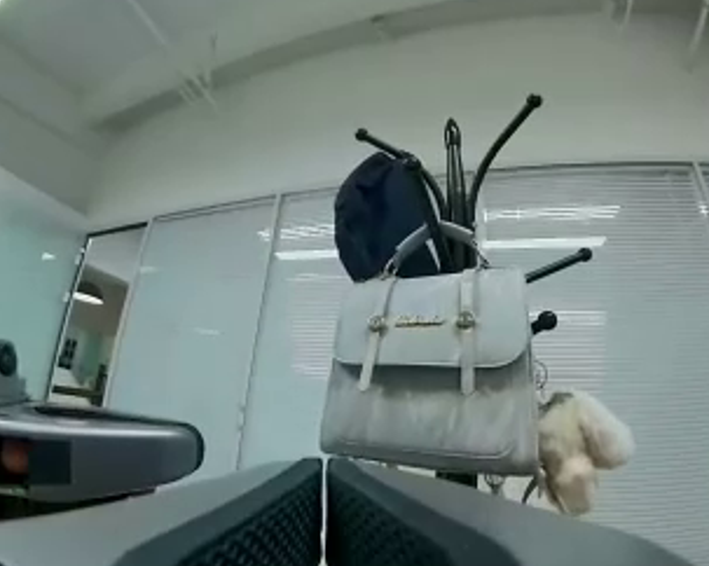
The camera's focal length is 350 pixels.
Query: Looking at this photo, what's the depth of the surface at (202, 190)? Round it. Tell me briefly.
Result: 226cm, roughly.
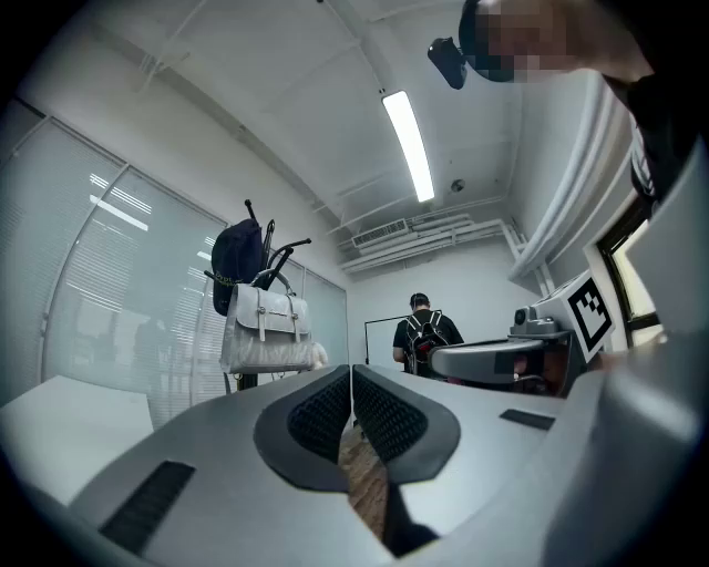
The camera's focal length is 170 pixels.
Query: Looking at this photo, what's the depth of the surface at (244, 240)? Round it. Tell me briefly.
Result: 37cm, roughly.
